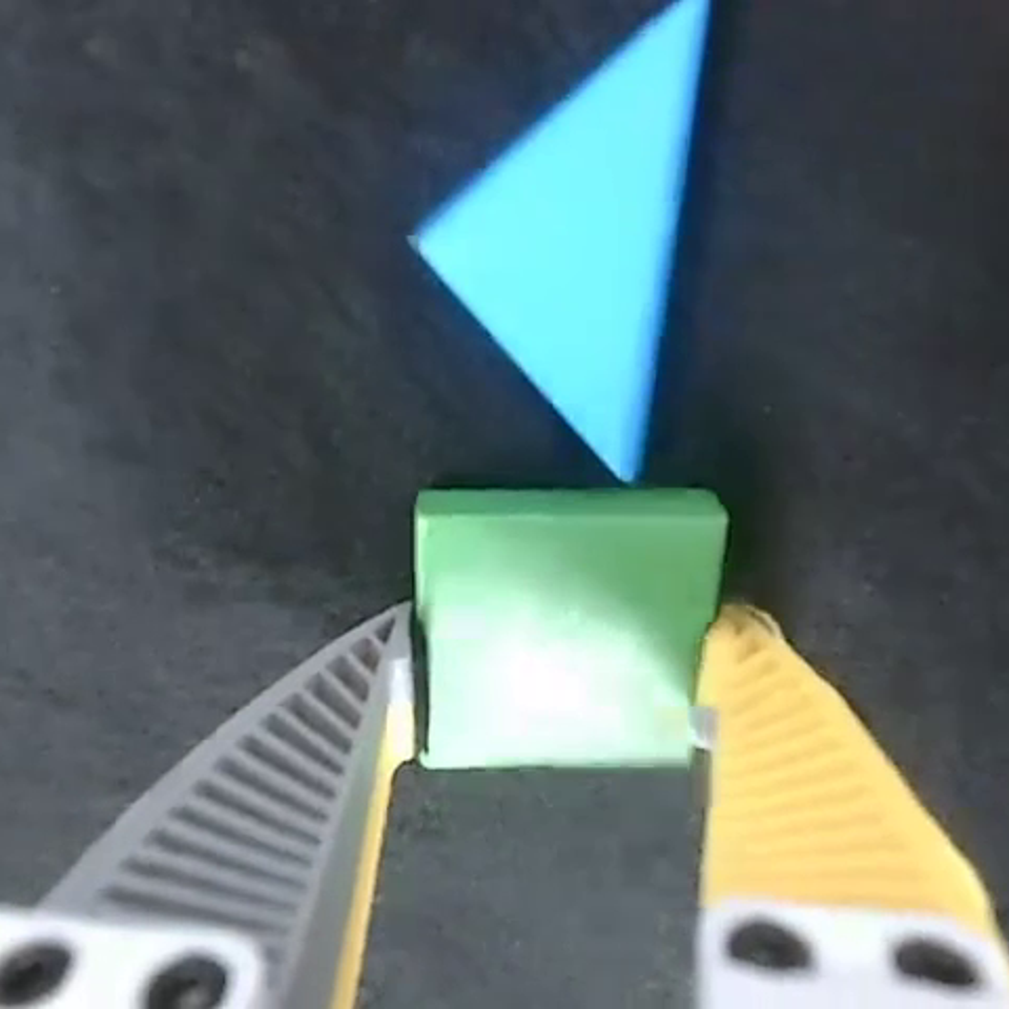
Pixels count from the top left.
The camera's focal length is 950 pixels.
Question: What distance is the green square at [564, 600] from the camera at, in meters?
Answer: 0.118

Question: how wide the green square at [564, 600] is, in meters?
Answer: 0.036

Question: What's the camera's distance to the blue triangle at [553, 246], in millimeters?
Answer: 111

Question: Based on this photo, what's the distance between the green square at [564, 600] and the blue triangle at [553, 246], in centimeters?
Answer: 4.3

